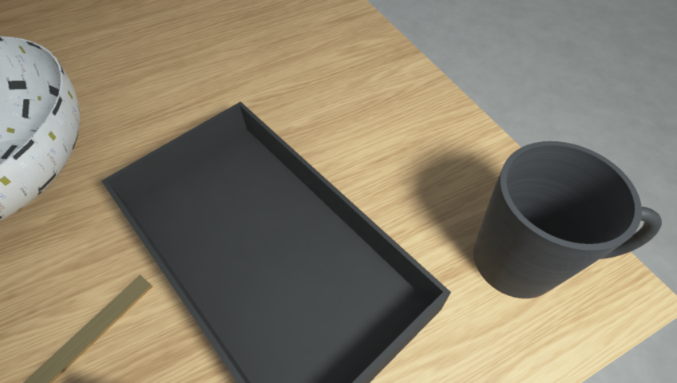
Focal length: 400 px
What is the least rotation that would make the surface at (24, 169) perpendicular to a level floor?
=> 6°
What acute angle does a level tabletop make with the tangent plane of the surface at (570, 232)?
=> 85°
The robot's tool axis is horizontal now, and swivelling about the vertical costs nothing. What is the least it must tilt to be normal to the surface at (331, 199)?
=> 0°
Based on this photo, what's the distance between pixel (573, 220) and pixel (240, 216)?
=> 29 centimeters
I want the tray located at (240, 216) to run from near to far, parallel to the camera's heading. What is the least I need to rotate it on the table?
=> 39°
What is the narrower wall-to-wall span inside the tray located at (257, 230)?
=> 15 centimeters
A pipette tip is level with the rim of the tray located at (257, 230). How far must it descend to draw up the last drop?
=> 4 centimeters
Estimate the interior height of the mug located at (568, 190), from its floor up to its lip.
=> 11 centimeters
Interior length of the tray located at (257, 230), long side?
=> 28 centimeters
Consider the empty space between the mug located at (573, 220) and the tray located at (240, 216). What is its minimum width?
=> 5 centimeters
